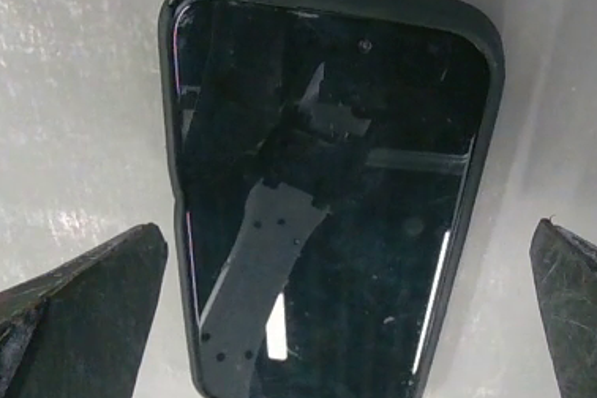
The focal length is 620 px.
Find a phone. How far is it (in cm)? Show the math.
Position in the image: (324, 245)
Edges: (171, 180), (468, 223)
Apparent span = √((468 - 171)² + (223 - 180)²) = 300 px
Physical span ≈ 7.5 cm
Distance = focal length × physical span / apparent span = 620 × 7.5 / 300 = 15.5 cm
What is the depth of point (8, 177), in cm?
17.3
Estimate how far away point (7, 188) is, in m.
0.176
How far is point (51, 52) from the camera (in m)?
0.149
